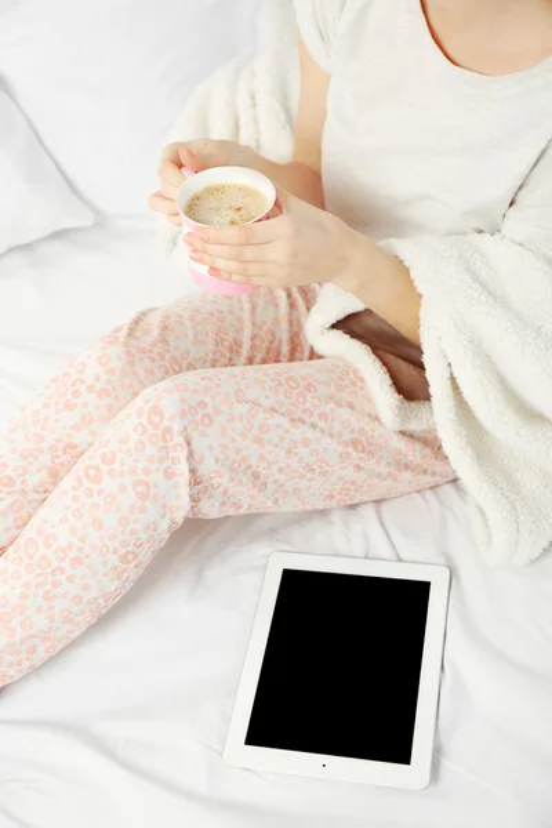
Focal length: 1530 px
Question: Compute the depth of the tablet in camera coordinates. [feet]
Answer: about 4.7ft

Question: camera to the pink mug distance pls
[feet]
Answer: about 4.4ft

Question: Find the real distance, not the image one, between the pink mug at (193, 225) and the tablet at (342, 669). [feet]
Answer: about 1.4ft

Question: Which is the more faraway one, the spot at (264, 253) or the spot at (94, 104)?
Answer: the spot at (94, 104)

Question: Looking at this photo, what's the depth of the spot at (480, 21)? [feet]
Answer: about 4.8ft

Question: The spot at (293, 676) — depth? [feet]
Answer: about 4.7ft

